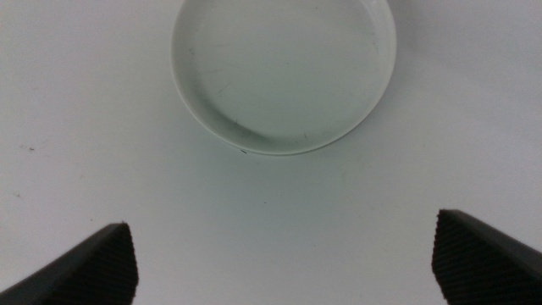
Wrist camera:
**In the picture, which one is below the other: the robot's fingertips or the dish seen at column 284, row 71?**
The robot's fingertips

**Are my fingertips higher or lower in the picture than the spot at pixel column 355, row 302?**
Higher

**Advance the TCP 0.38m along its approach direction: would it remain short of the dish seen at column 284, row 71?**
No

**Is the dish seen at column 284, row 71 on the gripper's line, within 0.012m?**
No

